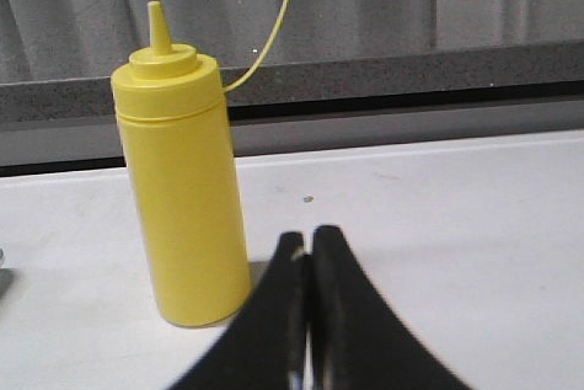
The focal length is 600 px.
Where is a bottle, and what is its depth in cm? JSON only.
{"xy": [172, 119], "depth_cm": 32.8}
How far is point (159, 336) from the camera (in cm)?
38.2
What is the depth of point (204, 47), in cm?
63.9
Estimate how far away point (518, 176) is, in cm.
52.7
